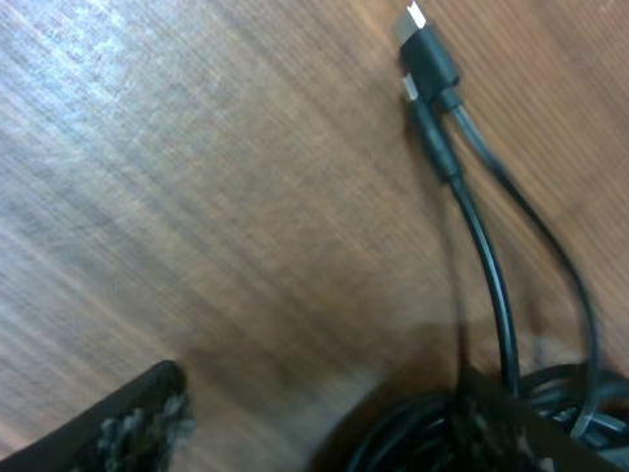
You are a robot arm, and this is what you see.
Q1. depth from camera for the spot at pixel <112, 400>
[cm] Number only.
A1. 7.3

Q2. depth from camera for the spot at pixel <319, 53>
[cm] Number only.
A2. 10.5

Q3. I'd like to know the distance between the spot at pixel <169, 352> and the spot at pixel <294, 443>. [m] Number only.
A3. 0.039

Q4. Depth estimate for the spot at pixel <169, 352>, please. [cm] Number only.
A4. 9.8

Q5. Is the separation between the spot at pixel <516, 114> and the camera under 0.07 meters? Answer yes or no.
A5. No.

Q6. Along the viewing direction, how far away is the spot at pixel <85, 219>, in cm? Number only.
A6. 9.4

